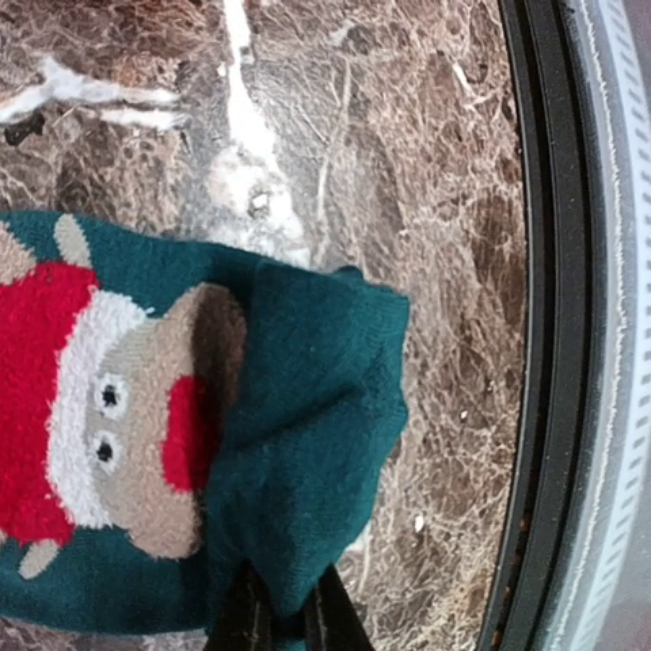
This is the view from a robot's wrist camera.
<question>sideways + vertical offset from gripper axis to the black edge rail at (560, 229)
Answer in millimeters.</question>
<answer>right: 99 mm / up: 58 mm</answer>
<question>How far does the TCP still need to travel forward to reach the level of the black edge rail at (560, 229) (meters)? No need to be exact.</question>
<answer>0.08 m</answer>
